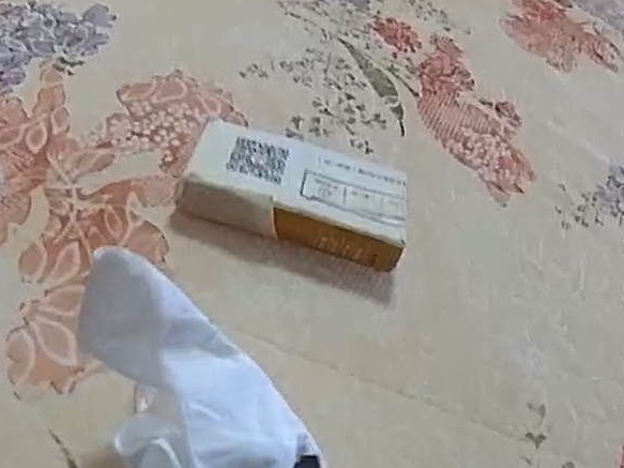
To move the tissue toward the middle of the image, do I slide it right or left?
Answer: Right.
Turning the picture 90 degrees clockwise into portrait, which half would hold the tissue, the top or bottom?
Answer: Top.
